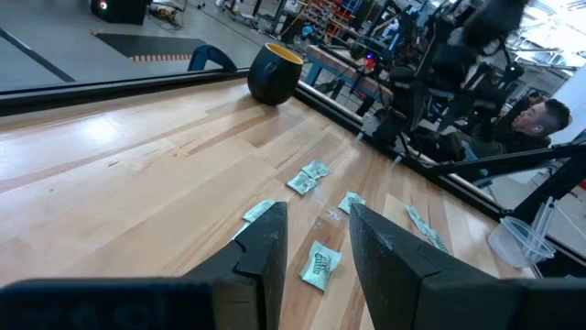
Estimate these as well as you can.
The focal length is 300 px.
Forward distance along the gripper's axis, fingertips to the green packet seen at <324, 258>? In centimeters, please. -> Approx. 18.1 cm
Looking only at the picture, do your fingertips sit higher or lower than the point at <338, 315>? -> Higher
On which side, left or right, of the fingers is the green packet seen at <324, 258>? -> Right
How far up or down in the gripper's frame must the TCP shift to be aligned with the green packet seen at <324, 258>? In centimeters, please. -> 15.3 cm down
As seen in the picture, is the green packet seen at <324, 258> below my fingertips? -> Yes
